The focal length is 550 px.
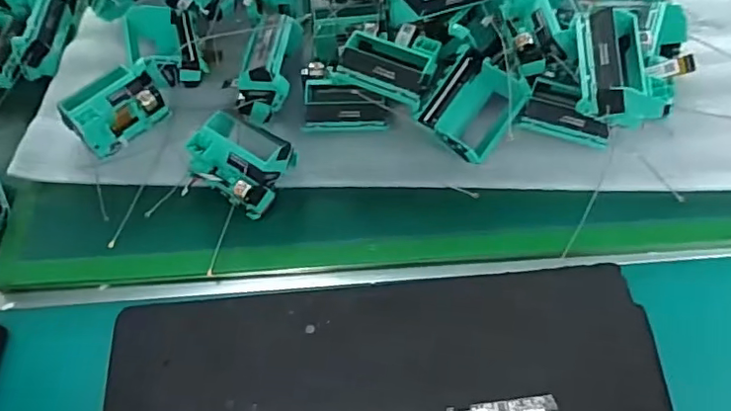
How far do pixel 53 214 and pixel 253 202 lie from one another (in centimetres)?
16.1

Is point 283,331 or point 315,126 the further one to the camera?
point 315,126

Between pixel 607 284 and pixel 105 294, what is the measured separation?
14.22 inches

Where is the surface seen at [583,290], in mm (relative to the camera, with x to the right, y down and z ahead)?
(143, 57, 374)

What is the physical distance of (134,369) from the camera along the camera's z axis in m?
0.347

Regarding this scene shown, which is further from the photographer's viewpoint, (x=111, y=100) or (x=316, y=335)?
(x=111, y=100)

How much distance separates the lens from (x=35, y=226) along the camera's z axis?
0.412 m

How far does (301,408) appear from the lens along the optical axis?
1.119 feet

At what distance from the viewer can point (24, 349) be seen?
1.241 ft

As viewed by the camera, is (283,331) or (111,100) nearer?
(283,331)

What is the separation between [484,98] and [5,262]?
384 mm

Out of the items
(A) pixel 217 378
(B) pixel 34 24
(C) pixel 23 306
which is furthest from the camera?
(B) pixel 34 24

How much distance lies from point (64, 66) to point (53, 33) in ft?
0.110

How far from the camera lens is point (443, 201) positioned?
1.437 ft

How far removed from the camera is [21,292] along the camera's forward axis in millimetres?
399

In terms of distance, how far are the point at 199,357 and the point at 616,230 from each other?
0.995 feet

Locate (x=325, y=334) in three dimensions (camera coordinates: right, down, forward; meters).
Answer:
(-0.027, 0.086, 0.365)

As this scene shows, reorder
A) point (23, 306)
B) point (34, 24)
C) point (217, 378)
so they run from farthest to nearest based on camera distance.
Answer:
point (34, 24)
point (23, 306)
point (217, 378)

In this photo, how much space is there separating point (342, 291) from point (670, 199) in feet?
0.805

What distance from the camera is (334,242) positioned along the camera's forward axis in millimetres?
432

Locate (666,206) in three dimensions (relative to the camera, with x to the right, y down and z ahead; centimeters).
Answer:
(21.5, 0.2, 41.1)

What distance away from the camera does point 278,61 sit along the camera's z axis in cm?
41.7

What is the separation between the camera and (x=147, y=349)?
1.157ft
